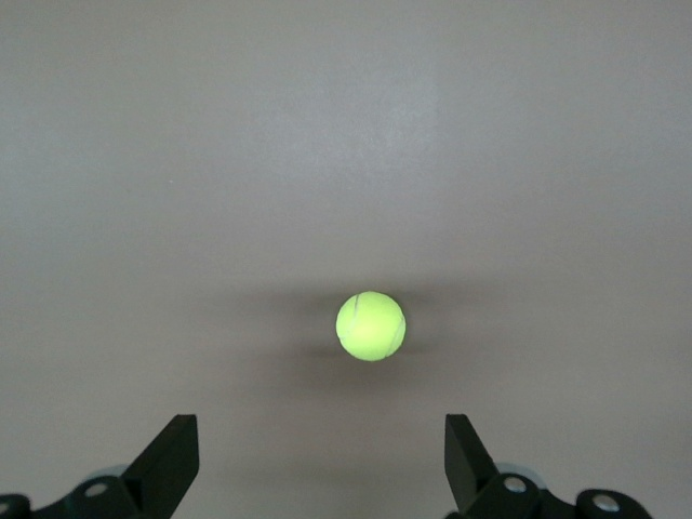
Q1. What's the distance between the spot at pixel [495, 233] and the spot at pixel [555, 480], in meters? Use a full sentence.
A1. The spot at pixel [495, 233] and the spot at pixel [555, 480] are 0.255 meters apart.

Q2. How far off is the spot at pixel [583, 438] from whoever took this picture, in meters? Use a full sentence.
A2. The estimated depth of the spot at pixel [583, 438] from the camera is 0.403 meters.

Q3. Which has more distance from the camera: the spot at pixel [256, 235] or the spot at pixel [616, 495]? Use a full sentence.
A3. Ranking the spot at pixel [616, 495] and the spot at pixel [256, 235] by depth, the farther comes out as the spot at pixel [256, 235].

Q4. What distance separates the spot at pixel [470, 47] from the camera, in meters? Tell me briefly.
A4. The depth of the spot at pixel [470, 47] is 0.346 meters.

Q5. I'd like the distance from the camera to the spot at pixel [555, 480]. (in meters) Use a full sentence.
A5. Seen from the camera, the spot at pixel [555, 480] lies at a depth of 0.411 meters.

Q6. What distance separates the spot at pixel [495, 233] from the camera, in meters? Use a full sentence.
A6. Measured from the camera, the spot at pixel [495, 233] is 0.373 meters away.

